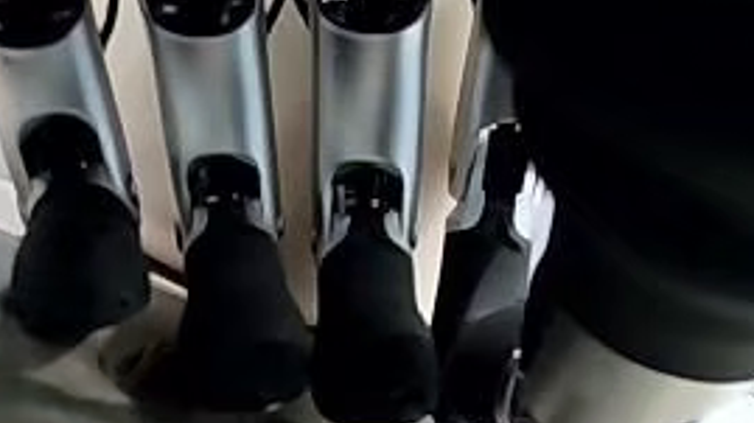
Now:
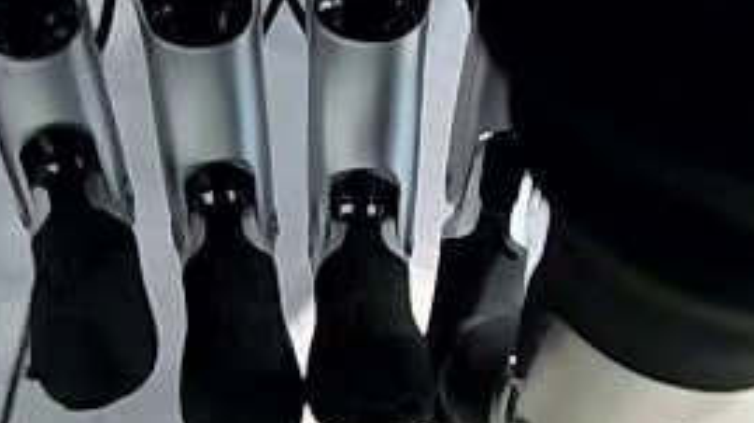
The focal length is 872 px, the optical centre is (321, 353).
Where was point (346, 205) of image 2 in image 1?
moved
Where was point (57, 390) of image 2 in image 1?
moved
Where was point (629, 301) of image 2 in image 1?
on the gripper
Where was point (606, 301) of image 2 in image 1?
on the gripper
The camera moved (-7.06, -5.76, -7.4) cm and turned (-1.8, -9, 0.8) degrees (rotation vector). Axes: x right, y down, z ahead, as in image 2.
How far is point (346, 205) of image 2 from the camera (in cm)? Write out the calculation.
Same point in image 1: it moved, so can't triangulate
Depth by eye ≈ 12.7 cm
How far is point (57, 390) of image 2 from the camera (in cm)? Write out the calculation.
Same point in image 1: it moved, so can't triangulate
Depth by eye ≈ 11.6 cm
